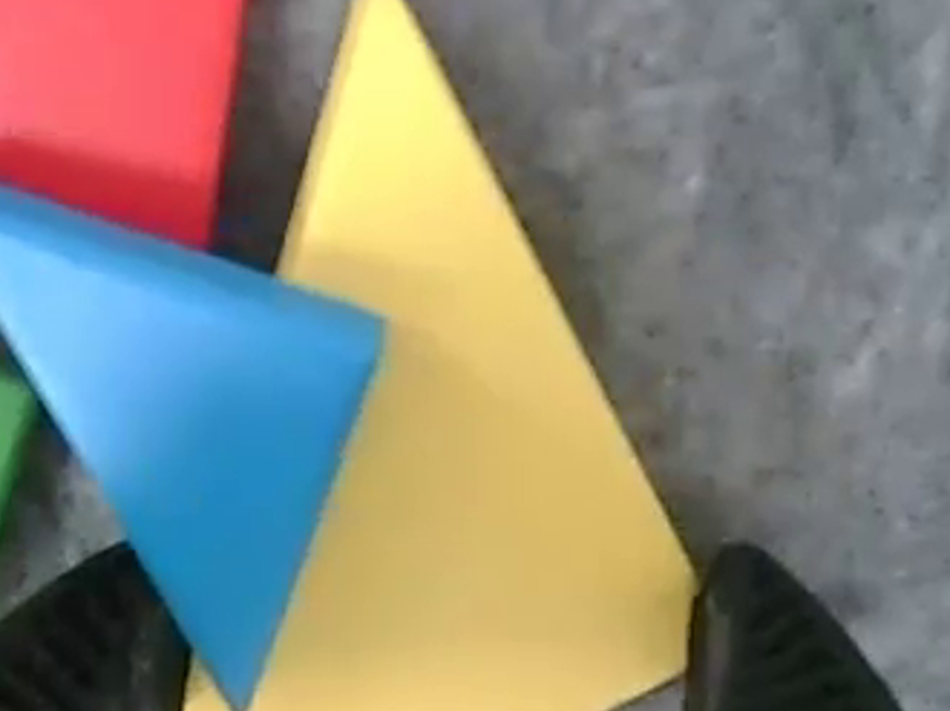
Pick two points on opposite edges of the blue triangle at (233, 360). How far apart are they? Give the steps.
Physical span ≈ 2.3 cm
Endpoints: (79, 455), (331, 300)
Apparent span = √((331 − 79)² + (455 − 300)²) = 296 px
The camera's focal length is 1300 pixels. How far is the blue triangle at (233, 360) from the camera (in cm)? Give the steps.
Depth = focal length × physical span / apparent span = 1300 × 2.3 / 296 = 10.1 cm
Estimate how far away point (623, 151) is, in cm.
10.8
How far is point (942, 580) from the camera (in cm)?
12.2
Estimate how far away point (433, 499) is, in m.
0.112
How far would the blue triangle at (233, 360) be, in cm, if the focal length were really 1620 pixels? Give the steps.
Depth = focal length × physical span / apparent span = 1620 × 2.3 / 296 = 12.6 cm
